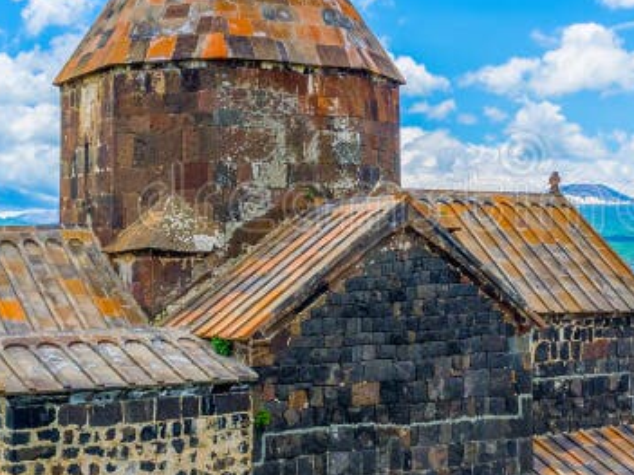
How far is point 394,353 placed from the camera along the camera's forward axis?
39.0 feet

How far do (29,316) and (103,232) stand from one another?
202 centimetres

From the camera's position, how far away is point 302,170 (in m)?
13.9

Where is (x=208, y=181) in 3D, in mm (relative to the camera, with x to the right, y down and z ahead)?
(-1159, -605, 13571)

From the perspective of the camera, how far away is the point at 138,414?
1065 centimetres

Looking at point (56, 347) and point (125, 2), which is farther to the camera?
point (125, 2)

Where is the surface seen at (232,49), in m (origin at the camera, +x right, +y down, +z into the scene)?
(-0.91, -2.03, 13.53)

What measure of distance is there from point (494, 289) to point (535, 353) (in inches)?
115

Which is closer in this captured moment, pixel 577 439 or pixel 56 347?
pixel 56 347

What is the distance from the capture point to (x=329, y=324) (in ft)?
38.2

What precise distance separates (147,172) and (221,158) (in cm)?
86

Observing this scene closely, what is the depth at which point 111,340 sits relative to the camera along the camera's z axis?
37.0ft

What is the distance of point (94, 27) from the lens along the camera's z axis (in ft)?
49.1

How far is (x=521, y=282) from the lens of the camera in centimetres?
1512

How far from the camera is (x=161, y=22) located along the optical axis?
13979mm

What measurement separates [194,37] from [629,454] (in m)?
7.24

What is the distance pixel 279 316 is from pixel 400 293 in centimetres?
127

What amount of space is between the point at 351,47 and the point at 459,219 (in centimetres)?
286

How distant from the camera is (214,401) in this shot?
10992mm

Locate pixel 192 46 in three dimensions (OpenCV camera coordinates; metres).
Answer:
(-1.35, -2.07, 13.62)
